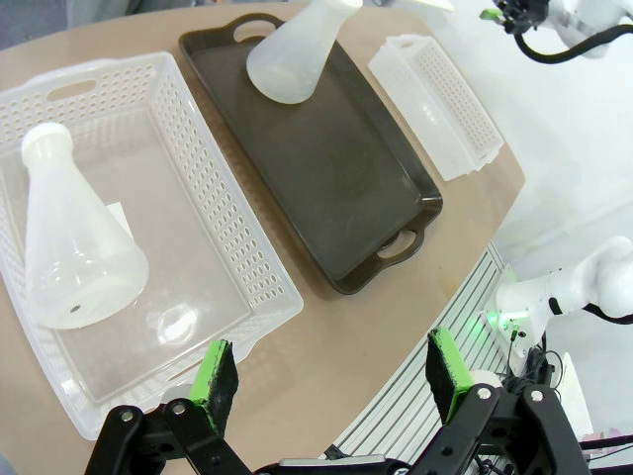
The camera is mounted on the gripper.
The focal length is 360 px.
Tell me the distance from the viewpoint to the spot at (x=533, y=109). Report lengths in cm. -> 121.6 centimetres.
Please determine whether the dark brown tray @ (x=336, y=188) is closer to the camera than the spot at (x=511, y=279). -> Yes.
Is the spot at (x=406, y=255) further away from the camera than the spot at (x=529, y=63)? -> No.
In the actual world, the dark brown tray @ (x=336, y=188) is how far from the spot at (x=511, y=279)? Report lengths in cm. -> Close to 72.1 centimetres.
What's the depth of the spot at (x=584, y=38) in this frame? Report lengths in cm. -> That's 43.5 centimetres.
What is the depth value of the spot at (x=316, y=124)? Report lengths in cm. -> Around 48.6 centimetres.
